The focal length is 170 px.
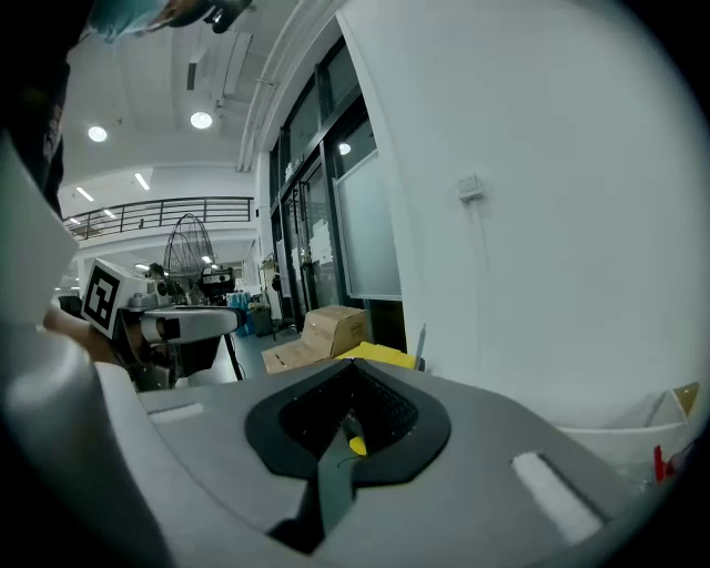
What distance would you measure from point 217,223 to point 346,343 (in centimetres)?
447.0

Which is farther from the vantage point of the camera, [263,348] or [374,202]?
[263,348]

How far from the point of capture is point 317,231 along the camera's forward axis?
1.953 meters

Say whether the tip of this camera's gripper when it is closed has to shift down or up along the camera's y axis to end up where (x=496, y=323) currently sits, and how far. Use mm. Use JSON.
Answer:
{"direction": "down", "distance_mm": 97}

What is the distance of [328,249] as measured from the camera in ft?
5.933

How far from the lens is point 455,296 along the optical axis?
59.0 cm

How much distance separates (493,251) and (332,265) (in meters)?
1.526

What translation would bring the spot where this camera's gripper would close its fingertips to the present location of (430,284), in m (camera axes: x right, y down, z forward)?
(0.317, -0.040, 0.556)

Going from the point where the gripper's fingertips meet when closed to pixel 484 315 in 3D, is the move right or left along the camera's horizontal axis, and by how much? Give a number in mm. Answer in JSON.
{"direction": "right", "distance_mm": 470}

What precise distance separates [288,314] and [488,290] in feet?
10.970

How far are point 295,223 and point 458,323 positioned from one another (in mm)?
2375

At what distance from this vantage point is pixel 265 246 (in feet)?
11.039

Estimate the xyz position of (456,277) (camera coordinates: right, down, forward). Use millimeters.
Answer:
(379, -13, 580)

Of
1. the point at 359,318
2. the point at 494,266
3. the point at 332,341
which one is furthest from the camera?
the point at 359,318

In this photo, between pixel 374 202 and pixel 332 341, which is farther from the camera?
pixel 374 202

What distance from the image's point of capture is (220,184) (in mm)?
3360

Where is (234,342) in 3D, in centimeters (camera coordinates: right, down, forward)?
(-228.7, 114.3, 261.9)

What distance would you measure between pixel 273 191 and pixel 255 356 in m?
3.418

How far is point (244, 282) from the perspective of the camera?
413.8 cm

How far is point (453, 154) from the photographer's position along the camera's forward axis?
0.492m

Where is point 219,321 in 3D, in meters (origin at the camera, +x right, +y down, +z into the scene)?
(-0.141, 0.041, 0.140)

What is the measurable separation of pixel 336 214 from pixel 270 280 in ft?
6.905

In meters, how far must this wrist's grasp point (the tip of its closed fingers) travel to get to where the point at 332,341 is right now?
0.991

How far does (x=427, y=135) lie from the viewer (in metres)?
0.540

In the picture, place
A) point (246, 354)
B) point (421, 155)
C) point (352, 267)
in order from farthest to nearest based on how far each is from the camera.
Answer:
1. point (246, 354)
2. point (352, 267)
3. point (421, 155)

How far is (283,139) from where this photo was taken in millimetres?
2729

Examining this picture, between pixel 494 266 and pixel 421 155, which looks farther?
pixel 421 155
